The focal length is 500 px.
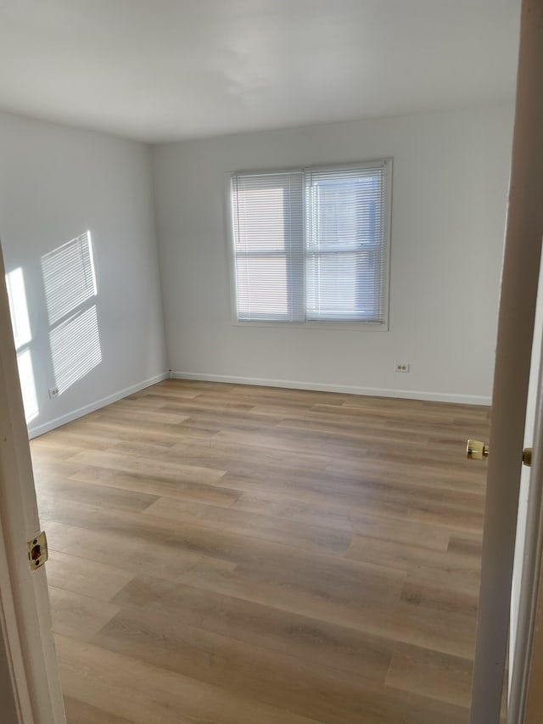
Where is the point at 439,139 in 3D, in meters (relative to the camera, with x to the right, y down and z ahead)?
(1.46, -1.93, 4.34)

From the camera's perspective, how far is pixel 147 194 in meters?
5.46

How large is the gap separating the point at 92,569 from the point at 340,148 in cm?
405

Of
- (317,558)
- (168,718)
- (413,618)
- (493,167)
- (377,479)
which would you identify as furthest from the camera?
(493,167)

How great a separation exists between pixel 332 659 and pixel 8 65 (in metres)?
3.42

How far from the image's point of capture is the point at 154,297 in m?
5.68

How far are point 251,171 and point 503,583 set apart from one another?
186 inches

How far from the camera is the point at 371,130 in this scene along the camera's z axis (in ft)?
14.9

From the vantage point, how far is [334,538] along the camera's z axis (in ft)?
8.64

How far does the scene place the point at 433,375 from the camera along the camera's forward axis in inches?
189

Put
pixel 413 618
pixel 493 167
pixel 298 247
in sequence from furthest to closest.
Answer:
1. pixel 298 247
2. pixel 493 167
3. pixel 413 618

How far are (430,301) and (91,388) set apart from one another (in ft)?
11.0

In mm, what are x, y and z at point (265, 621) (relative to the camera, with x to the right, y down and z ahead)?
(-26, 1066, 2053)

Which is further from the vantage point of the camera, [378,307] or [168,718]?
[378,307]

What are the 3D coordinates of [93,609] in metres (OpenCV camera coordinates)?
(-0.77, 1.07, 2.15)

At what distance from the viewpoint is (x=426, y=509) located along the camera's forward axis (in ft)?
9.47

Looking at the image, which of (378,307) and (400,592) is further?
(378,307)

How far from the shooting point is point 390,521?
2.78 metres

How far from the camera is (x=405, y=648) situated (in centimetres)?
190

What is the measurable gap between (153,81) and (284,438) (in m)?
2.70

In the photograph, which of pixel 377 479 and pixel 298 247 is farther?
pixel 298 247

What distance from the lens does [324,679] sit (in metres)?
1.77

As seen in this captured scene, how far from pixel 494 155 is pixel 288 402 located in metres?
2.83
